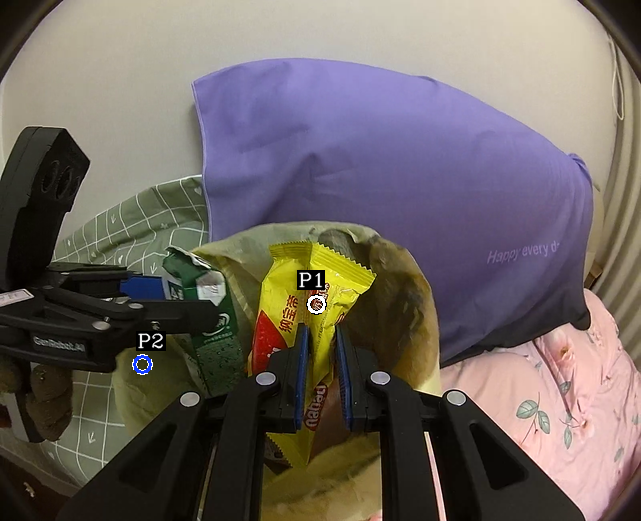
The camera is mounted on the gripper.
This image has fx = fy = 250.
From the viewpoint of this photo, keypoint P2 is 6 inches away.
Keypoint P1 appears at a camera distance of 4 inches.
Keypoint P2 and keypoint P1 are 6 inches apart.
